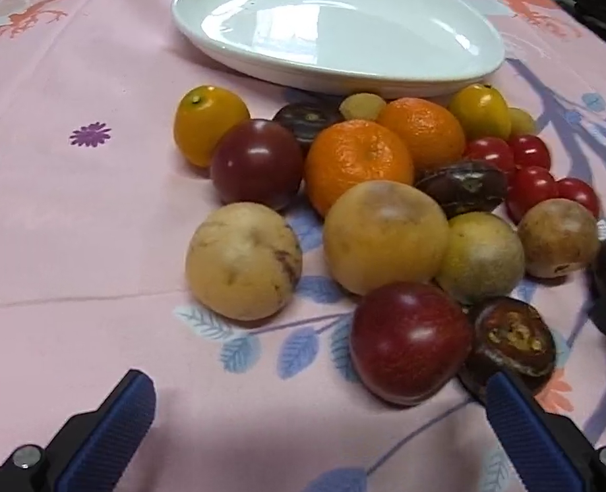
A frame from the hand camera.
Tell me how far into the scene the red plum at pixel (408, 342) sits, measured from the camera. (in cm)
10.9
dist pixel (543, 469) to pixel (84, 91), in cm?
29.8
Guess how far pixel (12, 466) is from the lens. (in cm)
5.8
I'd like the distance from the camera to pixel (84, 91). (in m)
0.229
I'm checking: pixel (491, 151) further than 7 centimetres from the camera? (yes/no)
Yes.
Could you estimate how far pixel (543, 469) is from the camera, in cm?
6.8
